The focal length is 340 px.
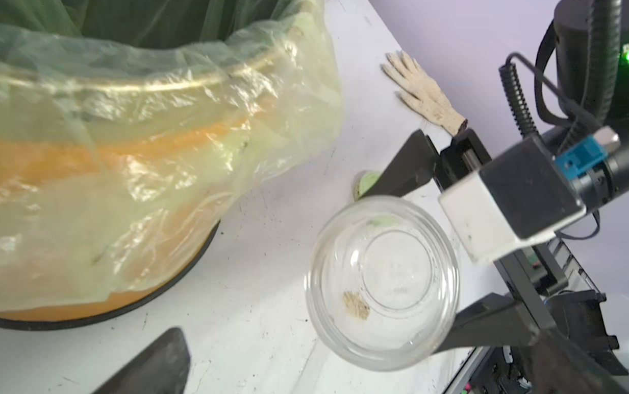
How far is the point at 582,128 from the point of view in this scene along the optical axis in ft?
0.421

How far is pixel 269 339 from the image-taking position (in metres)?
0.368

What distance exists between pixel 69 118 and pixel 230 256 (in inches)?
11.24

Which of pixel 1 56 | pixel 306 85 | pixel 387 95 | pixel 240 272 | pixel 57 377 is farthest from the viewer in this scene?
pixel 387 95

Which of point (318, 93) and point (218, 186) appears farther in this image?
point (318, 93)

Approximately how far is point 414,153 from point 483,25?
22.74 inches

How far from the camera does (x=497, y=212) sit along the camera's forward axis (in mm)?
131

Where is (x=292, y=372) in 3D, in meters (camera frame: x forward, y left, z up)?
(0.364, 0.017, -0.157)

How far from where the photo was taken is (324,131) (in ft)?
0.646

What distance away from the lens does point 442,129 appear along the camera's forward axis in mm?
659

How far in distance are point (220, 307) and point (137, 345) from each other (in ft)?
0.222

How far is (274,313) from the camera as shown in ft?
1.249

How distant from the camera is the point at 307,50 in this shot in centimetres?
16.7

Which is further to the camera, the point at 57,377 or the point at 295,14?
the point at 57,377

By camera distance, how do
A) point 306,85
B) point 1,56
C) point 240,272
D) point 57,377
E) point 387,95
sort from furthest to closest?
point 387,95
point 240,272
point 57,377
point 306,85
point 1,56

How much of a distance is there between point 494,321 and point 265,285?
9.64 inches

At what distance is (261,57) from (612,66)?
142mm

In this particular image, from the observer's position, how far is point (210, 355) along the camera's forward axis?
13.53 inches

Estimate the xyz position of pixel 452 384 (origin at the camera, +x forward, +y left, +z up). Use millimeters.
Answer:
(436, -175, -217)

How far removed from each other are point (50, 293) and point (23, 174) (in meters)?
0.034

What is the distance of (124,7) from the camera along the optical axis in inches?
11.90

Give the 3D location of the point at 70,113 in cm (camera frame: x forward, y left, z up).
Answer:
(11.2, 7.1, 2.4)

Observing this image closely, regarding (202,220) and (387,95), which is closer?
(202,220)
